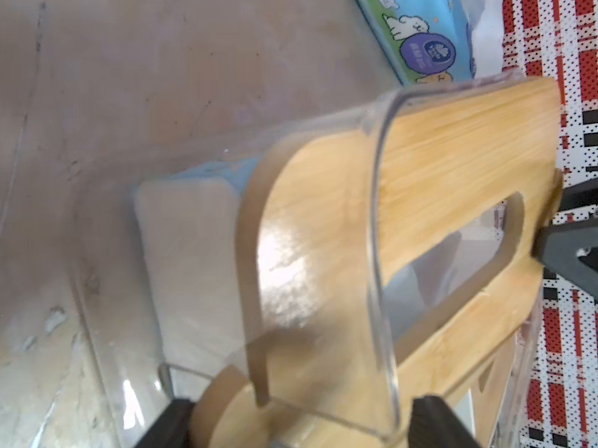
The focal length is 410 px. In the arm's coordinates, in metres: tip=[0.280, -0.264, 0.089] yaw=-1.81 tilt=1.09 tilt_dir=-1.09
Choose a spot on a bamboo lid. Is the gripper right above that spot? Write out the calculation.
Bamboo lid: at (442, 169)
Spot straight below the gripper: (115, 372)
Offset right in the image ~ 0.032 m
Offset up in the image ~ 0.058 m
Image right, in the arm's axes = (cos(yaw), sin(yaw)) = (cos(-1.81), sin(-1.81)) = (-0.237, -0.972)
Image up, in the arm's axes = (-sin(yaw), cos(yaw)) = (0.972, -0.237)
Move = offset right * image right + offset up * image up = 0.032 * (-0.237, -0.972) + 0.058 * (0.972, -0.237) = (0.049, -0.045) m
Goal = tip + move = (0.280, -0.264) + (0.049, -0.045) = (0.329, -0.309) m
Length of the move = sqrt(0.049**2 + (-0.045)**2) = 0.067 m
Lined up (within 0.02 m)? 0.067 >= 0.02, so no
